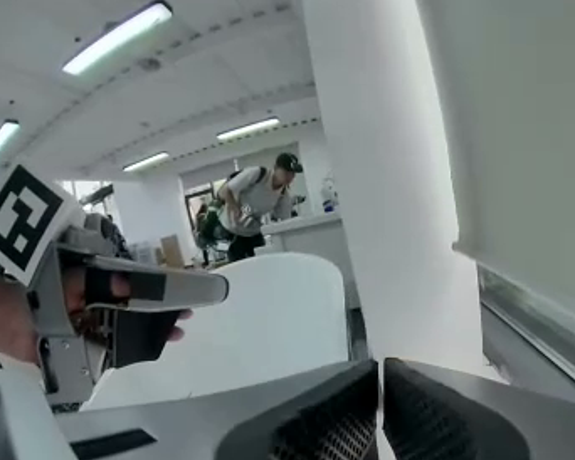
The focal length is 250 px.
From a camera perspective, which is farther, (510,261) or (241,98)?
(241,98)

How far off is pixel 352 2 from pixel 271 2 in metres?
2.44

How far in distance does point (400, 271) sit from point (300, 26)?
9.270 ft

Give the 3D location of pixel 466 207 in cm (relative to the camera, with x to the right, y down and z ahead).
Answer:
(25.6, -3.5, 30.5)

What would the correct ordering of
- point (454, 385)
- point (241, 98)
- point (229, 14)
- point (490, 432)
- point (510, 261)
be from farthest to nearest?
point (241, 98) → point (229, 14) → point (510, 261) → point (454, 385) → point (490, 432)

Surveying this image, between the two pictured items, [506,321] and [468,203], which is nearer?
[468,203]

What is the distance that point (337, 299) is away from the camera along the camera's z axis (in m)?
0.73

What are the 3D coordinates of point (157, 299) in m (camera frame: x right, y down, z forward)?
(-0.091, 0.046, 0.176)

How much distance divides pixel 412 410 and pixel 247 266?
112.1 centimetres

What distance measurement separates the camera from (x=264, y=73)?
3.11 metres

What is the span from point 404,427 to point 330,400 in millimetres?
34

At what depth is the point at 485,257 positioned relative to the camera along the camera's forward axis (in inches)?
10.54

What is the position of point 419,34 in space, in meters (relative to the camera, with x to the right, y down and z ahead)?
(0.188, -0.326, 0.313)

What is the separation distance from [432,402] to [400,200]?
339 mm

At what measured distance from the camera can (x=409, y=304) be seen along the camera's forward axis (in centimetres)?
36.5

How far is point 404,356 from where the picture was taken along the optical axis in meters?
0.38

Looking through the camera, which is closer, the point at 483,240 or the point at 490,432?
the point at 490,432

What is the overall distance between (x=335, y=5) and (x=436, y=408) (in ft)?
1.72

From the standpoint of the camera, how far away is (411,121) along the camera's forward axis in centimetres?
33.9

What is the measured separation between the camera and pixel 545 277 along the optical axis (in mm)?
160

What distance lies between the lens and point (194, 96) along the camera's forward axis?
3.37m

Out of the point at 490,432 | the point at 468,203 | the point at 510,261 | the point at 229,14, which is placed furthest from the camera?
the point at 229,14

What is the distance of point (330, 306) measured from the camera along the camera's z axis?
2.416 ft
